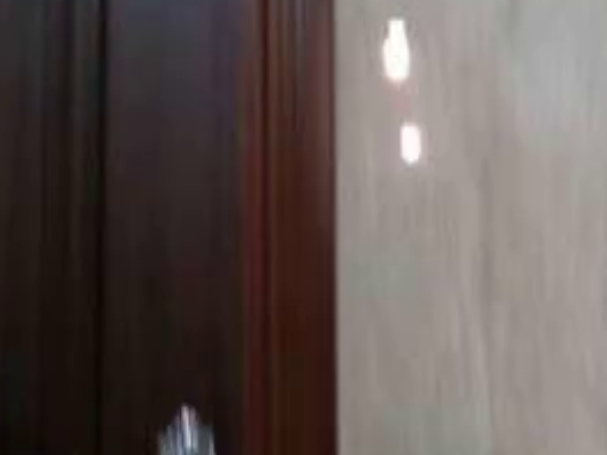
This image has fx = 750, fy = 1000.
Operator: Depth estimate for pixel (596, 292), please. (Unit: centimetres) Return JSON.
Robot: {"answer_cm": 41.5}
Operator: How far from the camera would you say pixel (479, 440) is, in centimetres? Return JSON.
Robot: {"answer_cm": 41.6}
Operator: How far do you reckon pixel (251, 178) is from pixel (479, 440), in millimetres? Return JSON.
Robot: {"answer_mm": 173}
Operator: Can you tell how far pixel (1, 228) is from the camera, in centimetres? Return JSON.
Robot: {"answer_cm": 58.8}
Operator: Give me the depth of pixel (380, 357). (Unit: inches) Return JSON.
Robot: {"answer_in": 17.0}
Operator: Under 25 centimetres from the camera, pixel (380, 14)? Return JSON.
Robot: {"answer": false}
